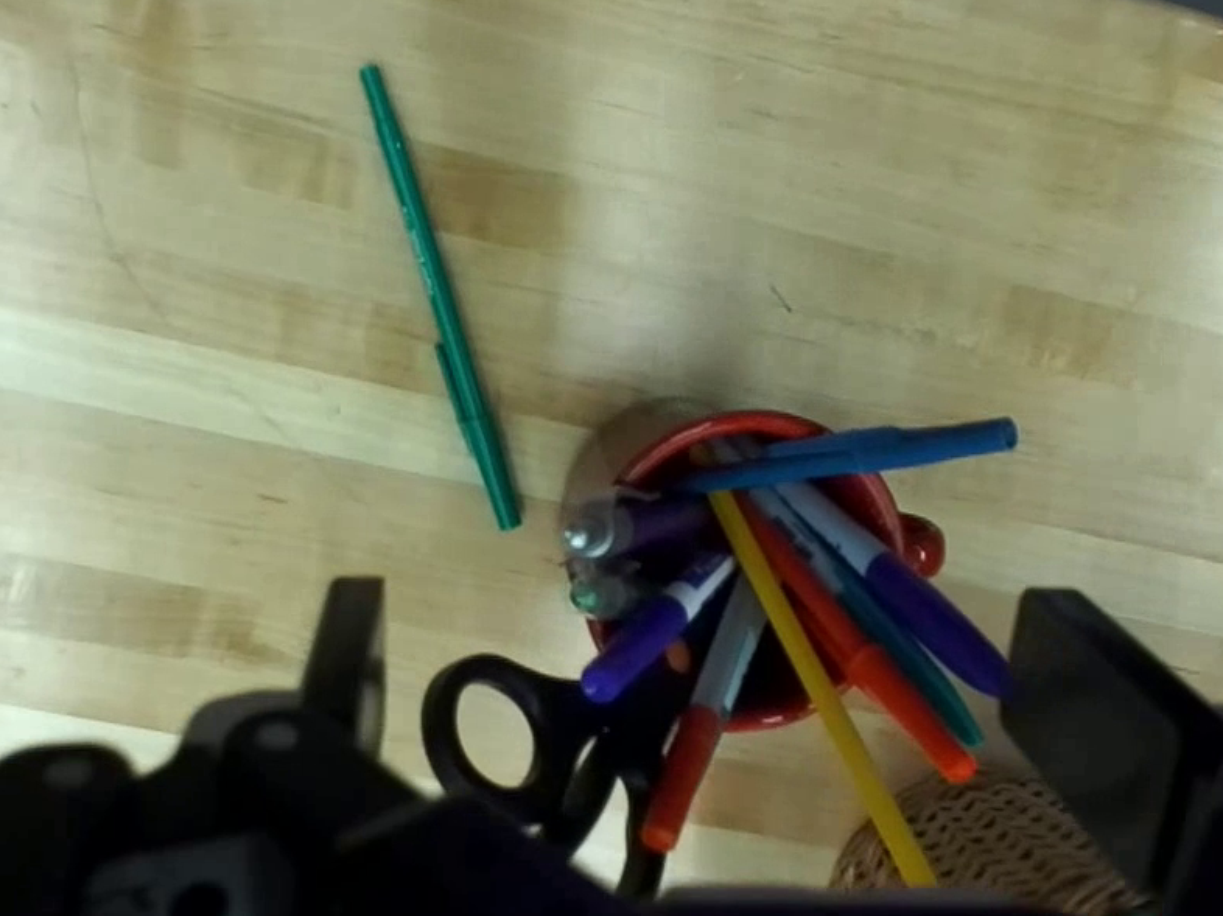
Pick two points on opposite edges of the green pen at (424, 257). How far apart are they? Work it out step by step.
Actual span: about 15.4 cm
Edges: (363, 68), (513, 529)
Apparent span = sqrt((513 - 363)^2 + (529 - 68)^2) = 485 px
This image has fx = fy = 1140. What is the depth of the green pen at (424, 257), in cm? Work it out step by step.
Distance from the camera = focal length * actual span / apparent span = 1140 * 15.4 / 485 = 36.2 cm
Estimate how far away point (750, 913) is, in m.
0.09
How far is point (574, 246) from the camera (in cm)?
37.4
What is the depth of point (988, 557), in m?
0.41
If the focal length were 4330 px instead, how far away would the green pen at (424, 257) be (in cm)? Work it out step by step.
Distance from the camera = focal length * actual span / apparent span = 4330 * 15.4 / 485 = 137.5 cm
